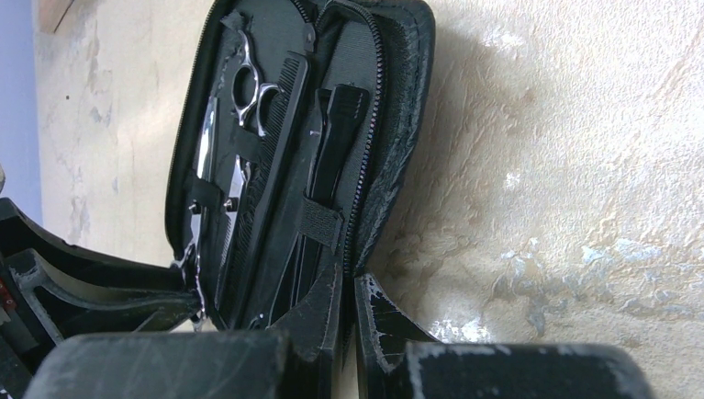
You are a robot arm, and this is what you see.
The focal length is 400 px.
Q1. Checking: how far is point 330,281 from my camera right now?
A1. 12.2 centimeters

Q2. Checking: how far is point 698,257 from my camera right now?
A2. 10.3 centimeters

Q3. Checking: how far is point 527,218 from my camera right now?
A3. 13.3 centimeters

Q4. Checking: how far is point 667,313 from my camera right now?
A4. 10.8 centimeters

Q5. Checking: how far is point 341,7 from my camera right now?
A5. 16.2 centimeters

